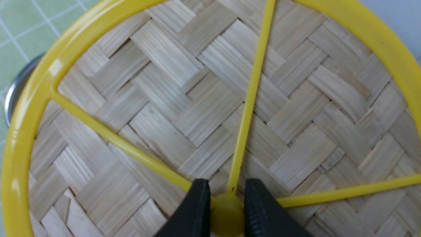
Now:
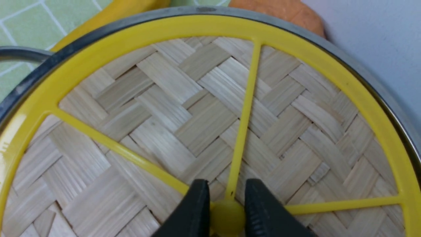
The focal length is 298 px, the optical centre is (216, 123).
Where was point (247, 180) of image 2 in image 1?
on the gripper
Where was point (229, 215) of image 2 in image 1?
moved
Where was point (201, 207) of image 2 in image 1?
on the gripper
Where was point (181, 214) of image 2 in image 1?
on the gripper
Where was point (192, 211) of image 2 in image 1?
on the gripper
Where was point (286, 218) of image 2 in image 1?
on the gripper
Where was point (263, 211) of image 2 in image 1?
on the gripper
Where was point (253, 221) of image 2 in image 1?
on the gripper
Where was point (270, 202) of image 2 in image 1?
on the gripper
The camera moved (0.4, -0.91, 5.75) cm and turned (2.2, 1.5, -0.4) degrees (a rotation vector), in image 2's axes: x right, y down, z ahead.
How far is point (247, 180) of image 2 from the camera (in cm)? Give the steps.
Same point in image 1: it moves with the camera, so can't triangulate
Depth by eye ≈ 11.4 cm
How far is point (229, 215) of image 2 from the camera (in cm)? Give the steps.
Same point in image 1: it moved, so can't triangulate
Depth by eye ≈ 10.9 cm
